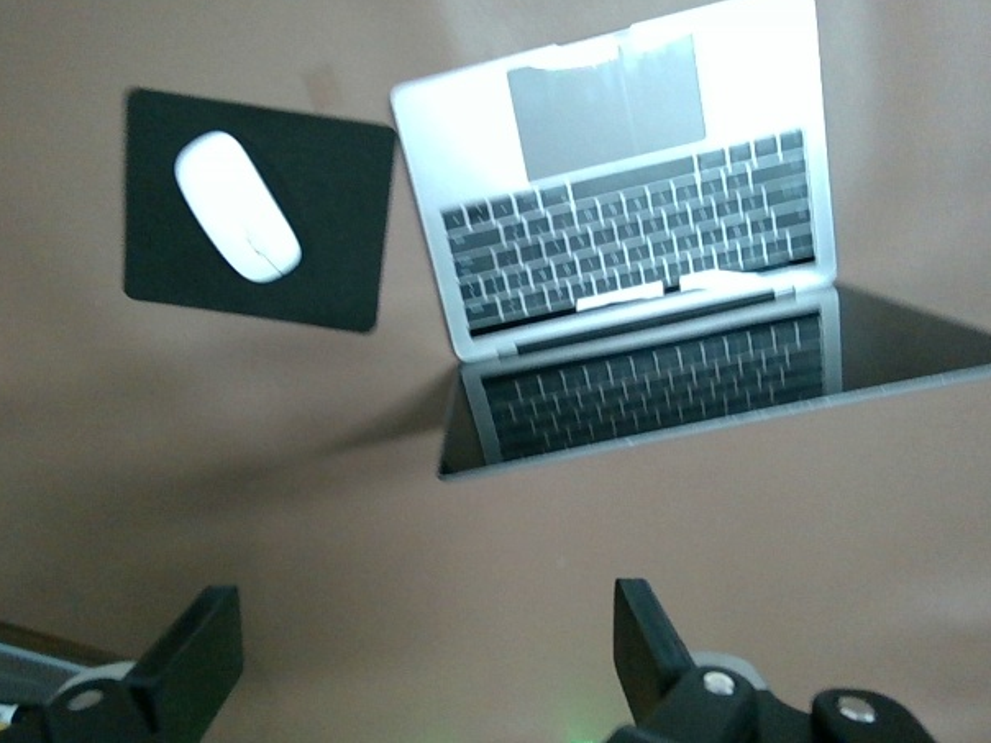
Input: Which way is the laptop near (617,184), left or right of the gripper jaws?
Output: right
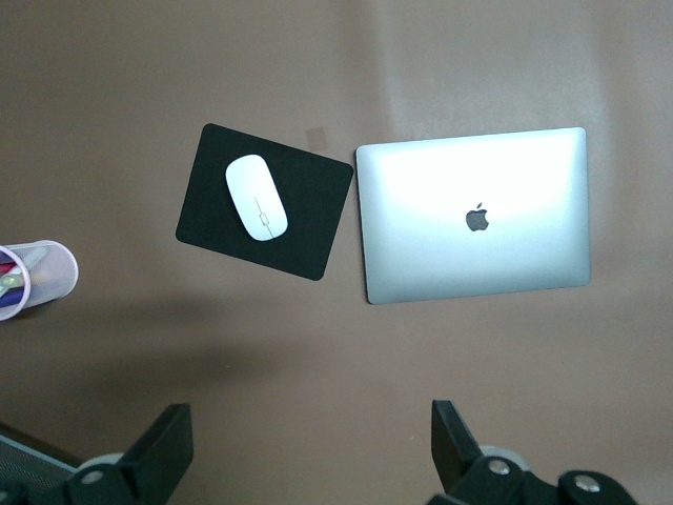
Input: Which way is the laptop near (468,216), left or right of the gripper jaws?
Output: right
